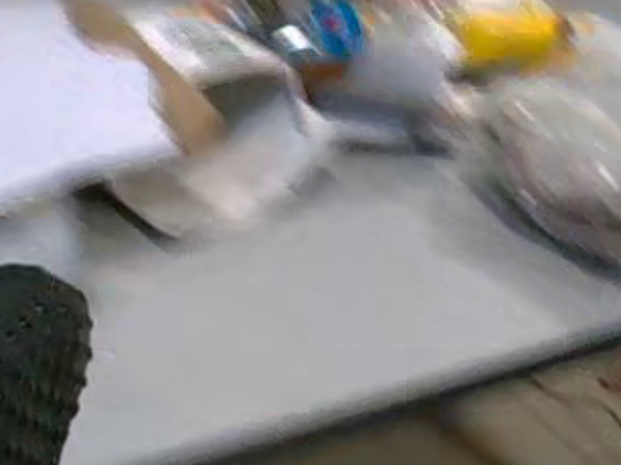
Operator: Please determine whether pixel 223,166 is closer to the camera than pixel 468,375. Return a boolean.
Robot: False
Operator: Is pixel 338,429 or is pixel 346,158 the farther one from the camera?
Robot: Pixel 346,158.
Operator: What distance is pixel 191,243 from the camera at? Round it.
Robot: Approx. 33 centimetres.
